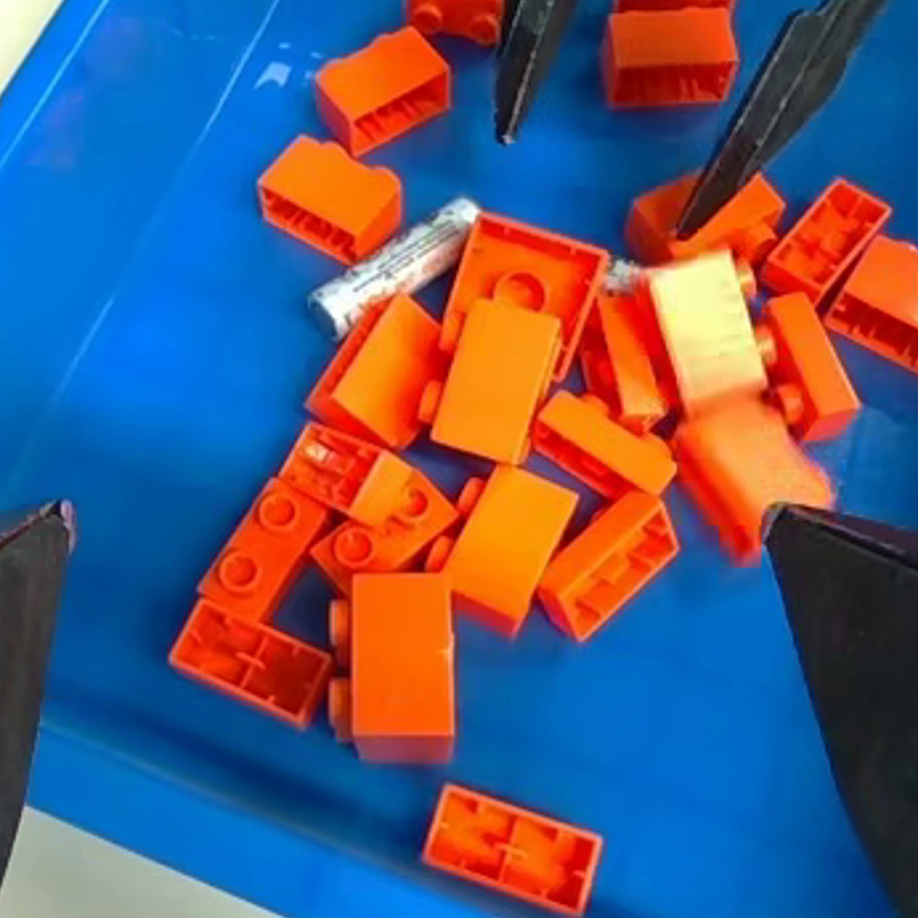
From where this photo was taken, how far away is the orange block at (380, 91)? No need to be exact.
260 mm.
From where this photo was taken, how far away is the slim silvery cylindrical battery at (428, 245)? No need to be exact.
240 mm.
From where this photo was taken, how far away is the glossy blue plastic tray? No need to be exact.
250 mm.
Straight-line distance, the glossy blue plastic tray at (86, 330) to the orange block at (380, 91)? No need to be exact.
Around 94 mm.
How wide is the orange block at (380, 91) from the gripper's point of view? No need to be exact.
22 mm wide.
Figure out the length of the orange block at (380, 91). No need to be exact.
Estimated 33 mm.
